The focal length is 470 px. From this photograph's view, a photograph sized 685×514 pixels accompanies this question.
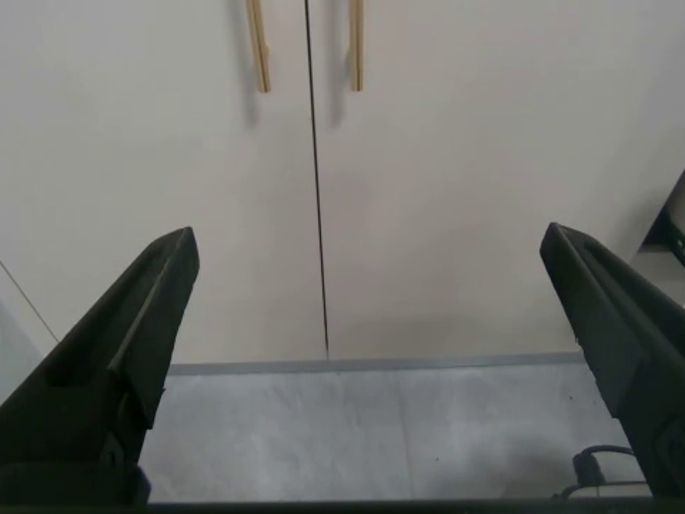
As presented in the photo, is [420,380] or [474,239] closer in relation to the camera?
[474,239]

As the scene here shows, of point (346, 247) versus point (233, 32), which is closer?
point (233, 32)

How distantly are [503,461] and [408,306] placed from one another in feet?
0.97

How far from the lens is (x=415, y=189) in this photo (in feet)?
1.53

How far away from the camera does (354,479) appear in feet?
2.17

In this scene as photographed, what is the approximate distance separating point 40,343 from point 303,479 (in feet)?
1.33

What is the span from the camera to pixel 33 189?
18.01 inches

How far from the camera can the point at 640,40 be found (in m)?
0.38

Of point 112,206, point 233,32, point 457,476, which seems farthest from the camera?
point 457,476

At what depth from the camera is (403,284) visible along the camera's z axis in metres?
0.56

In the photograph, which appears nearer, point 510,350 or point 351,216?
point 351,216

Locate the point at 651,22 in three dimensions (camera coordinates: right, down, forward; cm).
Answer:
(24.4, -18.5, 36.9)

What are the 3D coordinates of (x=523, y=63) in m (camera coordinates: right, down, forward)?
(0.149, -0.160, 0.386)

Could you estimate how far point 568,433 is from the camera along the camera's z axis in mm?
706

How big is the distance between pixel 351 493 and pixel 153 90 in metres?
0.57

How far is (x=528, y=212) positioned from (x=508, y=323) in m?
0.19

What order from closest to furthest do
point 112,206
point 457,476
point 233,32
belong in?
1. point 233,32
2. point 112,206
3. point 457,476

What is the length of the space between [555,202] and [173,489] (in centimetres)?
62.1

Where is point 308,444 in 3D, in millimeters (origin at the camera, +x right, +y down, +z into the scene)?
(-50, 279, 690)

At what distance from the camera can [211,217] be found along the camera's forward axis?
484 millimetres

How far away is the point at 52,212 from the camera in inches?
18.77

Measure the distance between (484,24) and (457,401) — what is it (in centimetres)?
55.3

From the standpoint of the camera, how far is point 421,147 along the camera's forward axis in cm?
43.6
